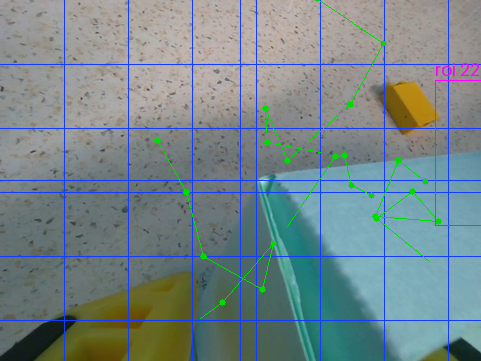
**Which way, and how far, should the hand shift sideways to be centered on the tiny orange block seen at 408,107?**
right 13.0cm

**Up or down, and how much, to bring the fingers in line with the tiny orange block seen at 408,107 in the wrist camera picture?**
up 1.9cm

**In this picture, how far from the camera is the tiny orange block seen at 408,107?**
~23.1cm

